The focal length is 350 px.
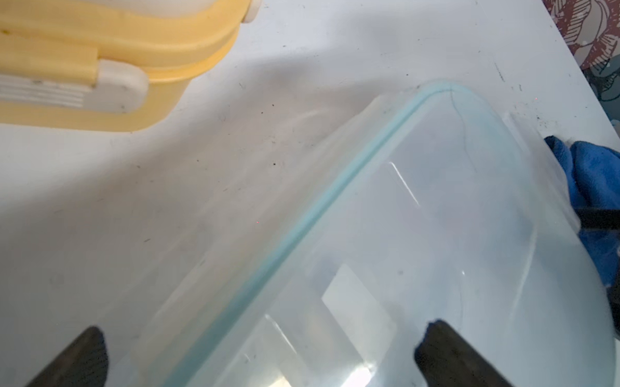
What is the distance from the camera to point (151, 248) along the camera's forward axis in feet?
0.469

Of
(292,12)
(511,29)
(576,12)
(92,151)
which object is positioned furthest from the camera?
(576,12)

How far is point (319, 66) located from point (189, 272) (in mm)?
144

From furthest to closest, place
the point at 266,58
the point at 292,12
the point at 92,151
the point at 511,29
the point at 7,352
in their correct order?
the point at 511,29 > the point at 292,12 > the point at 266,58 > the point at 92,151 > the point at 7,352

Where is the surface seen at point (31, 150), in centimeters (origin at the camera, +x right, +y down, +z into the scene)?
(-10.9, -1.5, 12.2)

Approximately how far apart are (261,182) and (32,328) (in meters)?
0.108

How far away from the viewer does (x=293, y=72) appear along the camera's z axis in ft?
0.688

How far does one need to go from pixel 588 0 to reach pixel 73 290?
0.705 meters

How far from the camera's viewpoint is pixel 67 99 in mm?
83

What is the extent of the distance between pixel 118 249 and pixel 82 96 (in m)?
0.070

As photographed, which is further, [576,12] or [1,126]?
[576,12]

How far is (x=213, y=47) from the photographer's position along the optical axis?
9.6 cm

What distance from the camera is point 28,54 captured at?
6.8 cm

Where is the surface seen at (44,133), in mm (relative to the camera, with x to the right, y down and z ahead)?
(-107, -22, 125)

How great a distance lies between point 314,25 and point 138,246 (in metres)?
0.174

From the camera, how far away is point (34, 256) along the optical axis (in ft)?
0.387

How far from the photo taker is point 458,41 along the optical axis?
0.341 metres

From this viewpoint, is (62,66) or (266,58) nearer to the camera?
(62,66)

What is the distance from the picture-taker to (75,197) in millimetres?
129

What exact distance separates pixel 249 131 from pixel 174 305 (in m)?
0.087

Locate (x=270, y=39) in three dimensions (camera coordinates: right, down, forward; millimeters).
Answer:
(-24, -90, 205)

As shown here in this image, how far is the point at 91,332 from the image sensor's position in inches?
3.44

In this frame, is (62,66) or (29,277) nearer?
(62,66)
